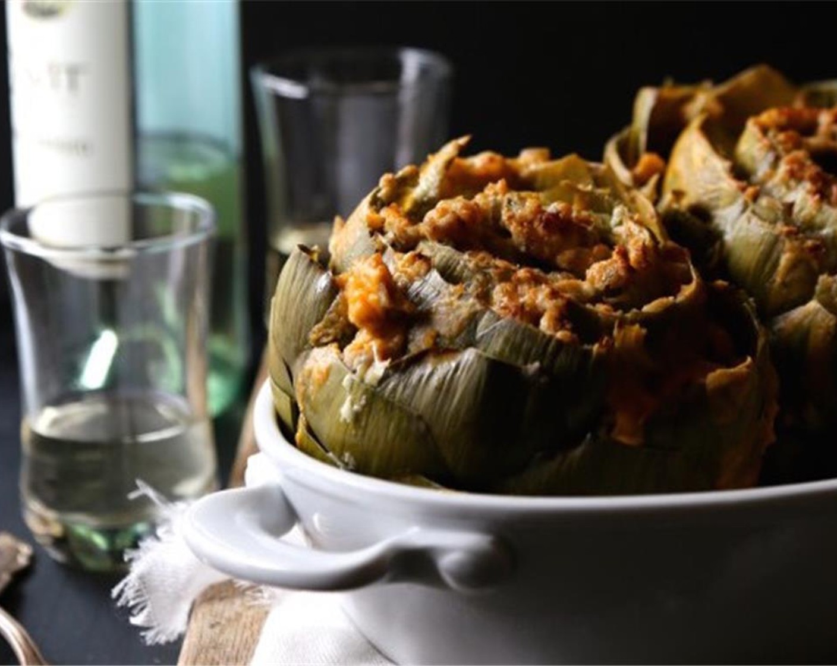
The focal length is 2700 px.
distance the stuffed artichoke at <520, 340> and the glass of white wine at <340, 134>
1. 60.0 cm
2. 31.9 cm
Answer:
2. 31.9 cm
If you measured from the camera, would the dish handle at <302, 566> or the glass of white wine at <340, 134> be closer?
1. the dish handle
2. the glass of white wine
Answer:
1. the dish handle
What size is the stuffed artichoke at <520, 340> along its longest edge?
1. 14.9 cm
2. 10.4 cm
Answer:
2. 10.4 cm
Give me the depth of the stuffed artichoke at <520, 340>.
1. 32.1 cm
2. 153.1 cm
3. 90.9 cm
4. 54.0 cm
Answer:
4. 54.0 cm
